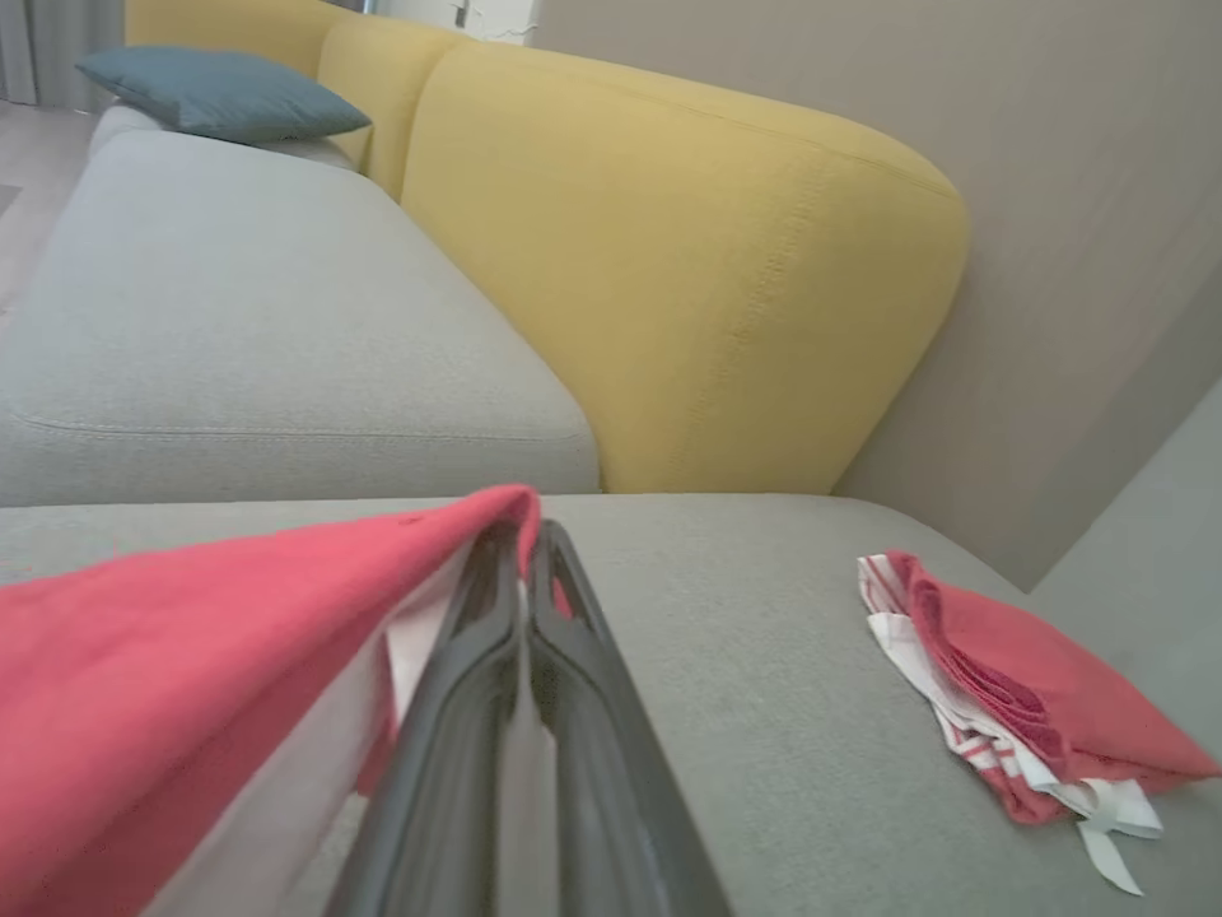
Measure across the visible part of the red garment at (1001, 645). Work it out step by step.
True span ≈ 21.0 cm
Endpoints: (898, 551), (1161, 791)
Span in pixels = sqrt((1161 - 898)^2 + (791 - 551)^2) = 356 px
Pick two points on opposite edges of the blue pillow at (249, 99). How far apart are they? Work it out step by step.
True span ≈ 65.3 cm
Endpoints: (77, 65), (368, 123)
Span in pixels = sqrt((368 - 77)^2 + (123 - 65)^2) = 297 px
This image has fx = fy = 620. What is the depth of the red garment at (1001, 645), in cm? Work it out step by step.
Distance from the camera = focal length * true span / span in pixels = 620 * 21.0 / 356 = 36.6 cm
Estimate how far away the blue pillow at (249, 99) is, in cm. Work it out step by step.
Distance from the camera = focal length * true span / span in pixels = 620 * 65.3 / 297 = 136.3 cm
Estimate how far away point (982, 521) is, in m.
0.675
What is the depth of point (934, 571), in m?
0.540
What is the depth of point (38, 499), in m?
0.439
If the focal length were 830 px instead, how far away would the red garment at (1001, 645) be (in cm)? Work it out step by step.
Distance from the camera = focal length * true span / span in pixels = 830 * 21.0 / 356 = 49.0 cm
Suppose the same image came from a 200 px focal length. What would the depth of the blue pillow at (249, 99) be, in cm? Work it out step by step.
Distance from the camera = focal length * true span / span in pixels = 200 * 65.3 / 297 = 44.0 cm
